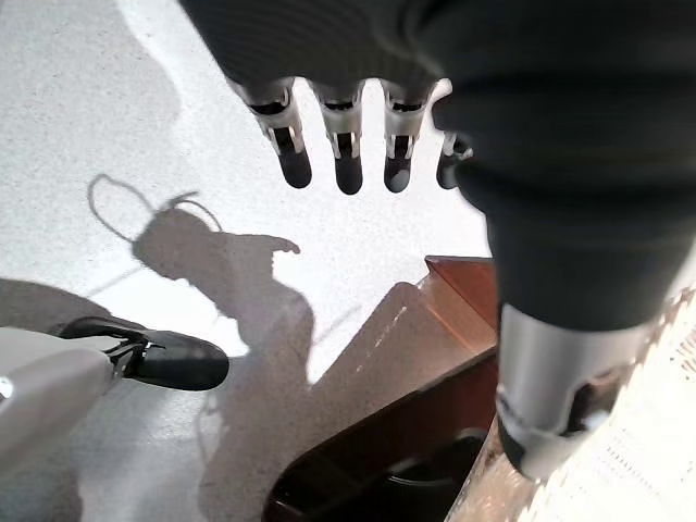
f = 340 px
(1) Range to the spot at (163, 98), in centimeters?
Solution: ~49.0 cm
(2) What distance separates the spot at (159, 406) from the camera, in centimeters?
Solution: ~46.2 cm
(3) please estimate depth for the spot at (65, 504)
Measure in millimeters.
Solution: ~410 mm
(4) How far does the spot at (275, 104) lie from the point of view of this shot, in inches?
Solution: ~5.1 in
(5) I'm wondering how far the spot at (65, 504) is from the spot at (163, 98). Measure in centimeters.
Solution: ~54.5 cm
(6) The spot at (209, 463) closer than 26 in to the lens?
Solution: yes
